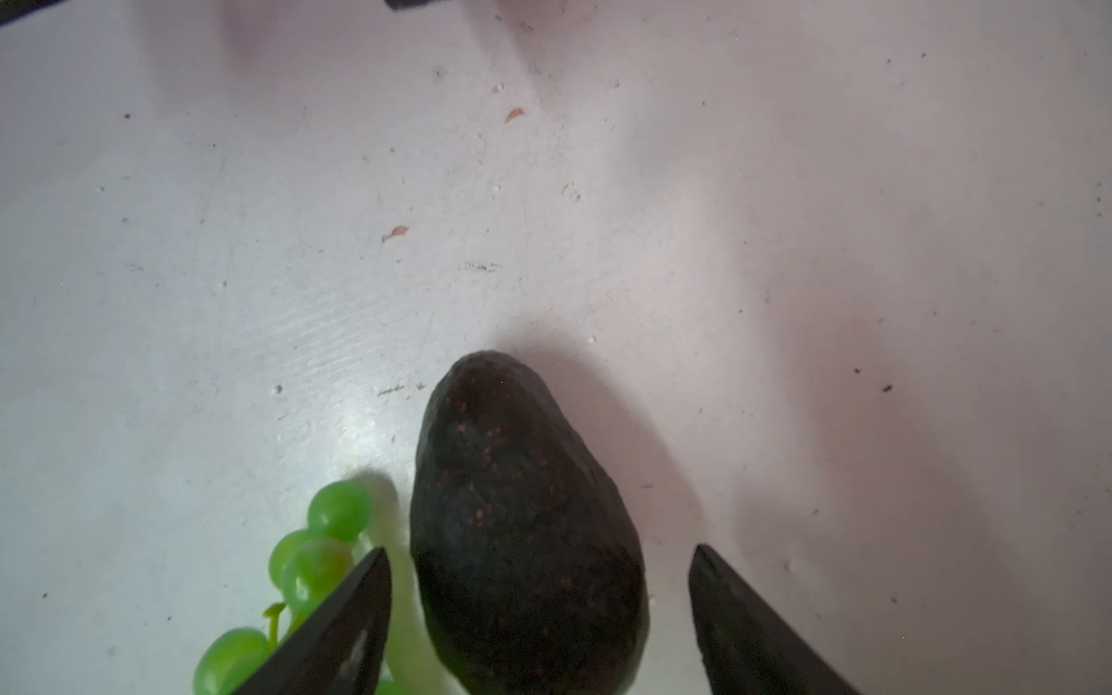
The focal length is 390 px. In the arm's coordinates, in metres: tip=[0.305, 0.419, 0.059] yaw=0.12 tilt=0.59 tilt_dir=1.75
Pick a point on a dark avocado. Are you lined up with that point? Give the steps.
Dark avocado: at (522, 528)
Spot straight below the gripper: (540, 565)
Offset right in the image ≈ -0.004 m
Offset up in the image ≈ 0.012 m
Image right, in the arm's axes = (cos(yaw), sin(yaw)) = (cos(0.12), sin(0.12)) = (0.993, 0.120)
Image up, in the arm's axes = (-sin(yaw), cos(yaw)) = (-0.120, 0.993)
Move = offset right × image right + offset up × image up = -0.004 × (0.993, 0.120) + 0.012 × (-0.120, 0.993) = (-0.005, 0.011) m
Target = tip + move = (0.305, 0.419) + (-0.005, 0.011) = (0.300, 0.430) m
Distance to move = √((-0.005)² + 0.011²) = 0.012 m
Lined up (within 0.02 m)? 0.012 < 0.02, so yes
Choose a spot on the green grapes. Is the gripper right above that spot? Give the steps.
Green grapes: at (325, 542)
Spot straight below the gripper: (540, 565)
Offset right in the image ≈ -0.063 m
Offset up in the image ≈ -0.001 m
Image right, in the arm's axes = (cos(yaw), sin(yaw)) = (cos(0.12), sin(0.12)) = (0.993, 0.120)
Image up, in the arm's axes = (-sin(yaw), cos(yaw)) = (-0.120, 0.993)
Move = offset right × image right + offset up × image up = -0.063 × (0.993, 0.120) + (-0.001) × (-0.120, 0.993) = (-0.062, -0.009) m
Target = tip + move = (0.305, 0.419) + (-0.062, -0.009) = (0.243, 0.410) m
Distance to move = √((-0.062)² + (-0.009)²) = 0.063 m
Lined up (within 0.02 m)? 0.063 ≥ 0.02, so no
